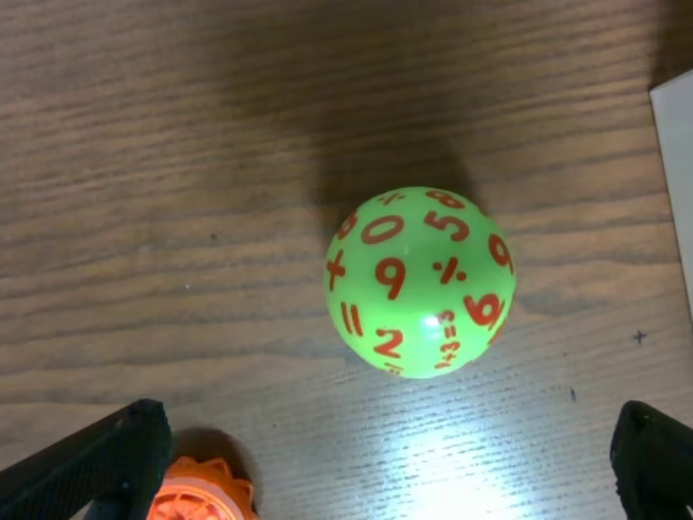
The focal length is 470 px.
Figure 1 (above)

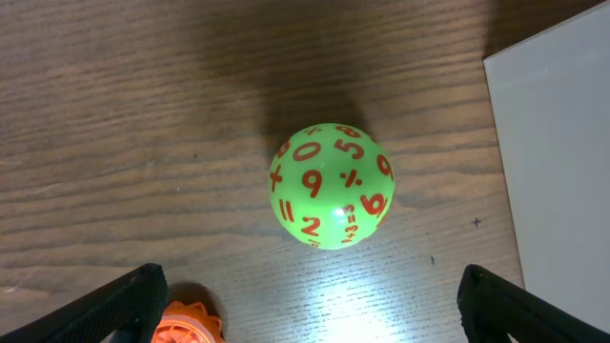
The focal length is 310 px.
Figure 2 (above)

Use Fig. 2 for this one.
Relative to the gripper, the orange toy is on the left.
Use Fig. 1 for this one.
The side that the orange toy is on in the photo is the left.
